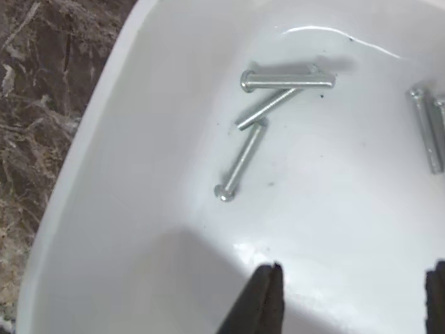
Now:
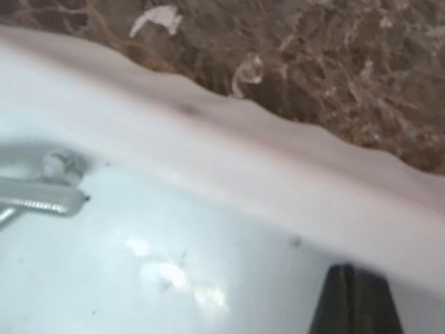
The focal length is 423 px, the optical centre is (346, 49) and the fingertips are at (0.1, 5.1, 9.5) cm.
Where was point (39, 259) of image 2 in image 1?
[296, 125]
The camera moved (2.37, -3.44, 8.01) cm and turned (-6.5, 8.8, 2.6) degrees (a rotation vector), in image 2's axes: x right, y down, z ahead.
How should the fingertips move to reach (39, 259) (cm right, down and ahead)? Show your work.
In image 1: (296, 125)
Lens distortion: small
With the camera's turn undone = (296, 125) rotated by (6.5, -8.8, -2.6) degrees = (232, 81)
Parallax in x = 232 - 39 = 193 px
Pixels from centre = 232 - 346 = -114 px
Depth = (focal length * move right - pixels from centre * move ahead) / parallax = (423 * 2.37 - (-114) * 8.01) / 193 = (1002.51 - (-913.14)) / 193 = 1915.65 / 193 = 9.9 cm
Right of the camera ≈ -7.2 cm
Down from the camera ≈ 4.6 cm
Offset = (right, down, depth) - fingertips = (-7.2, 4.6, 9.9) - (0.1, 5.1, 9.5) = (-7.3, -0.5, 0.4) cm
If I closed now, would that point be between the fingertips? no
